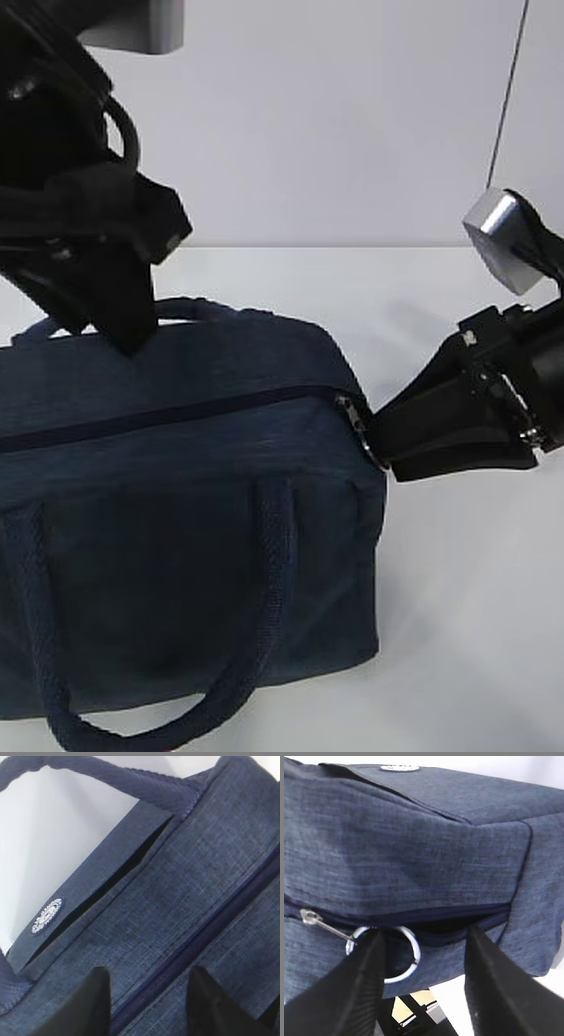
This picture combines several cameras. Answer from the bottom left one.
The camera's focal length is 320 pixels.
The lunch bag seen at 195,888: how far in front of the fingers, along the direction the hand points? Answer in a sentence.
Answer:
Moving straight along its axis, the tool tip reaches the level of the lunch bag seen at 195,888 after 5.2 cm.
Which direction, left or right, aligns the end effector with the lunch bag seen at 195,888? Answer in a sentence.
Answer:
With respect to the fingers, the lunch bag seen at 195,888 is located on the right.
